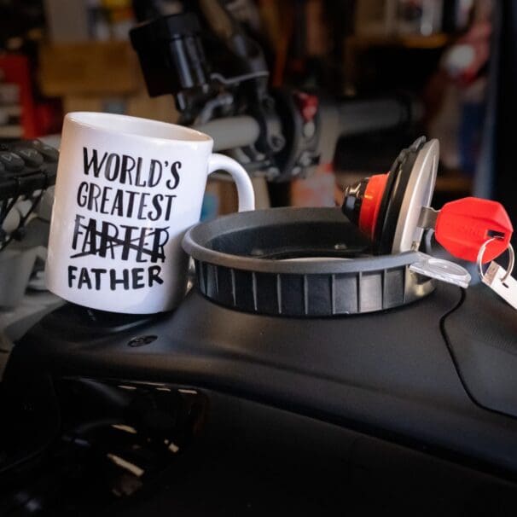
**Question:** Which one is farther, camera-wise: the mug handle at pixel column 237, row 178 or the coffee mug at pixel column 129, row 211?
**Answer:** the mug handle

